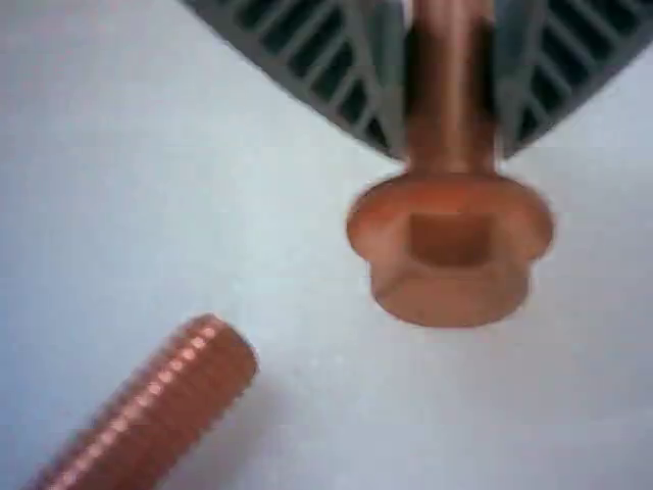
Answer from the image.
Q: I want to know how far the surface at x=643, y=196 is from the surface at x=648, y=237. (Unit: m) Just the number.
A: 0.016
Q: Estimate depth: the surface at x=643, y=196. (Unit: m) Just the number.
A: 0.127
Q: How far from the camera would you say the surface at x=648, y=237 is? (Unit: m) Just the number.
A: 0.135
